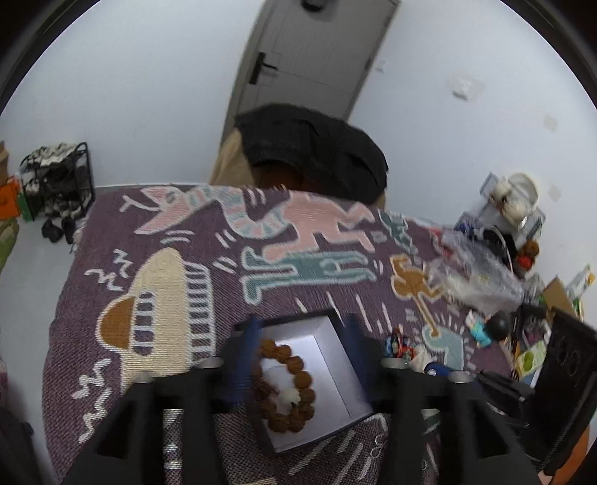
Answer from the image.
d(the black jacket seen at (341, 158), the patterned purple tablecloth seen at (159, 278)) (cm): 54.9
